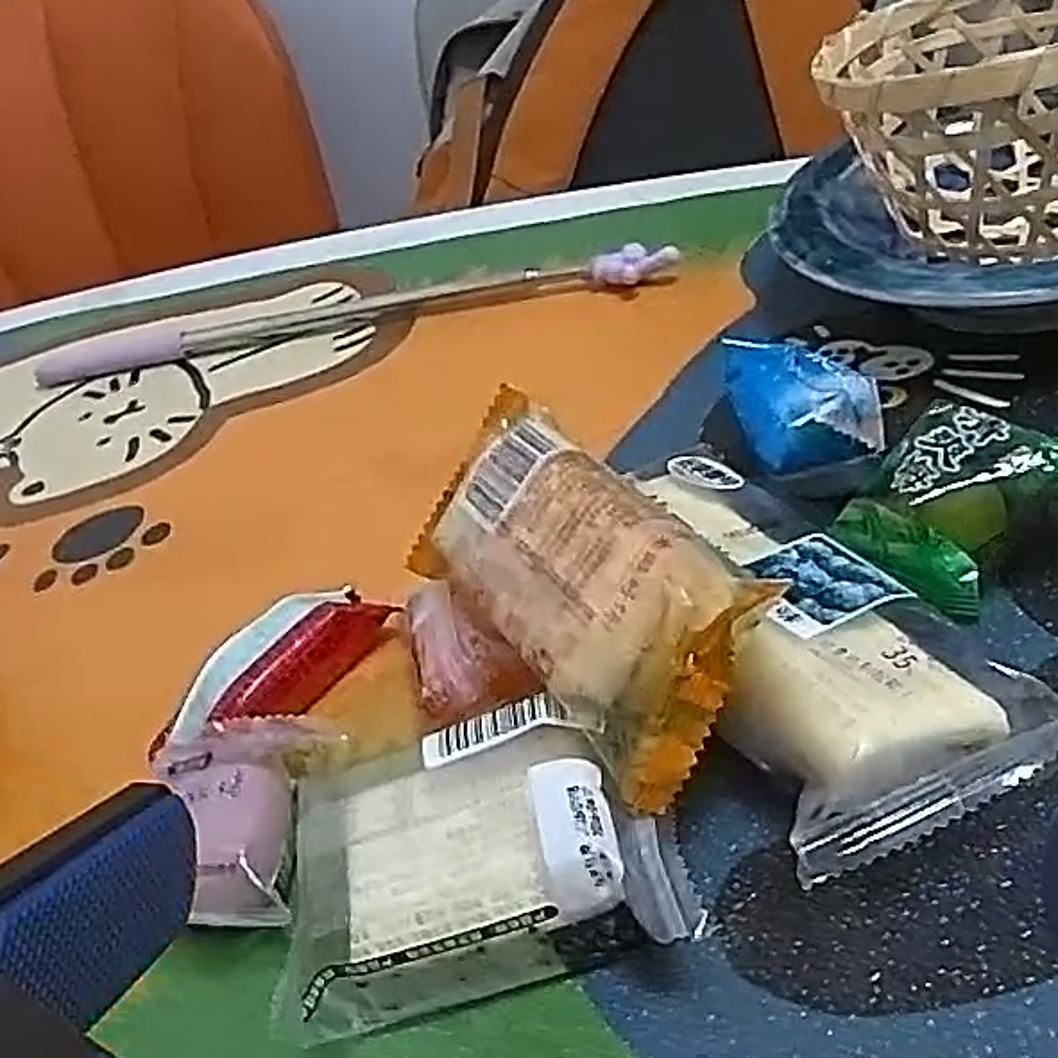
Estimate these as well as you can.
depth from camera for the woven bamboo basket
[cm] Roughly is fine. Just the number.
33
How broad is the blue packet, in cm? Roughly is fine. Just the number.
4
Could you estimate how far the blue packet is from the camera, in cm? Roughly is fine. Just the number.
32
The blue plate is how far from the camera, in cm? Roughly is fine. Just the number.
40
